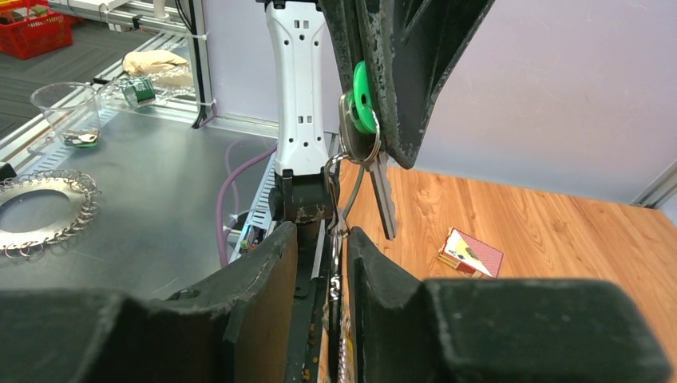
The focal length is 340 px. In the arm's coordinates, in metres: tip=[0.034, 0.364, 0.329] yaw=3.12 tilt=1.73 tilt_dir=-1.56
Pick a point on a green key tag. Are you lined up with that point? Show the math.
Green key tag: at (365, 125)
Spot straight below the gripper: (321, 230)
Error right in the picture ≈ 0.006 m
Error up in the picture ≈ -0.010 m, after correcting for the viewing angle (in raw pixels, the point is above the landing spot)
Picture right, in the arm's axes = (cos(yaw), sin(yaw)) = (cos(3.12), sin(3.12)) = (-1.000, 0.022)
Picture up, in the arm's axes = (-sin(yaw), cos(yaw)) = (-0.022, -1.000)
Move = error right × picture right + error up × picture up = 0.006 × (-1.000, 0.022) + (-0.010) × (-0.022, -1.000) = (-0.006, 0.010) m
New position = tip + move = (0.034, 0.364) + (-0.006, 0.010) = (0.028, 0.374) m
Distance to move = √((-0.006)² + 0.010²) = 0.012 m
Lined up (within 0.02 m)? 0.012 < 0.02, so yes
